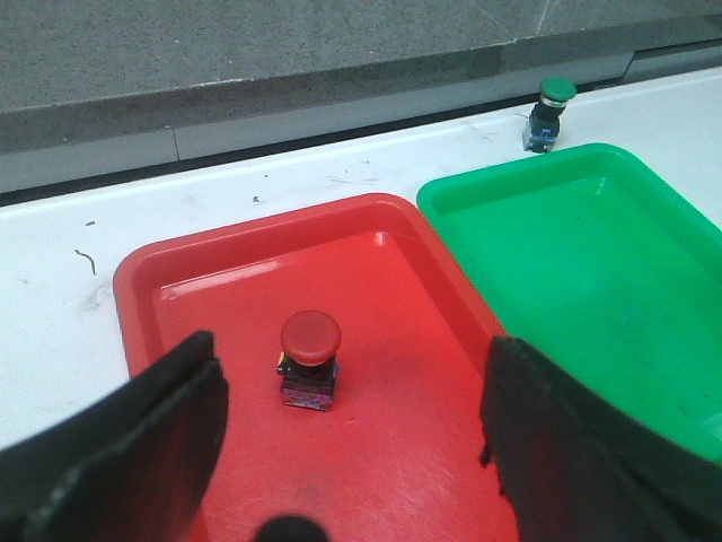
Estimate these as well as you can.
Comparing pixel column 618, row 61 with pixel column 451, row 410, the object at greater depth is pixel column 618, row 61.
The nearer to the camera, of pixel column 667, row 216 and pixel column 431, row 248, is pixel column 431, row 248.
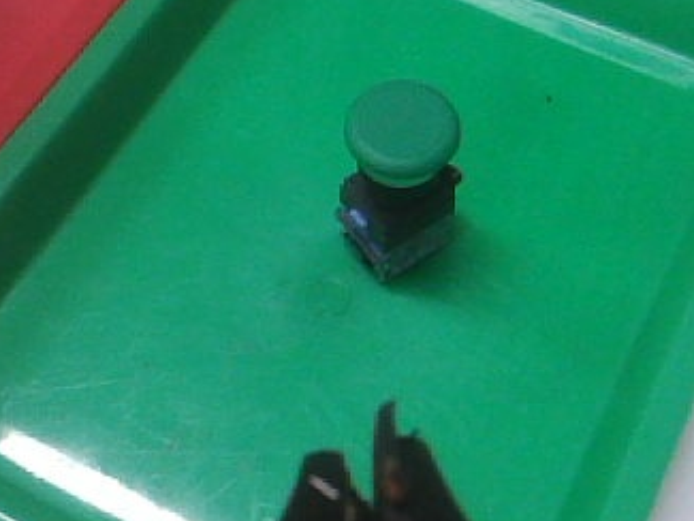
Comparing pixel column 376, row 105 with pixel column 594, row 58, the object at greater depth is pixel column 594, row 58.
